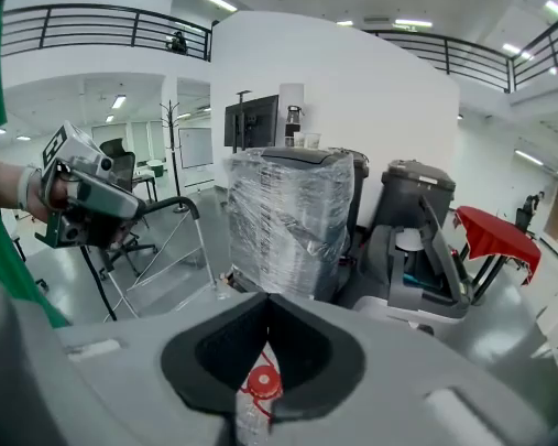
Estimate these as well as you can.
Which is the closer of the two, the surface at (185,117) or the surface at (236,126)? the surface at (236,126)
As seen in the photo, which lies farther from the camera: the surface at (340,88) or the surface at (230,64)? the surface at (230,64)
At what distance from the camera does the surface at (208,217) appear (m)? 2.4 m
